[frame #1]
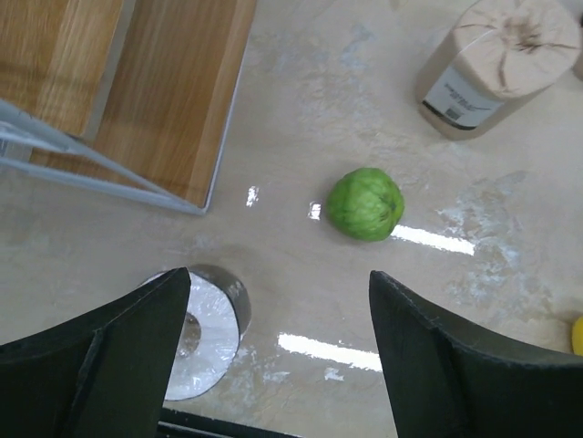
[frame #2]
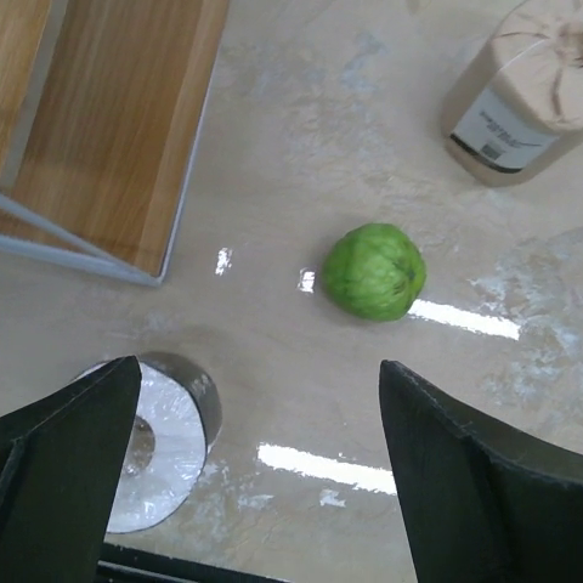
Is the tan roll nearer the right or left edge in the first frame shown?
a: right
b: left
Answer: a
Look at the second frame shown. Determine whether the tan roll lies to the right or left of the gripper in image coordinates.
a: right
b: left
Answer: a
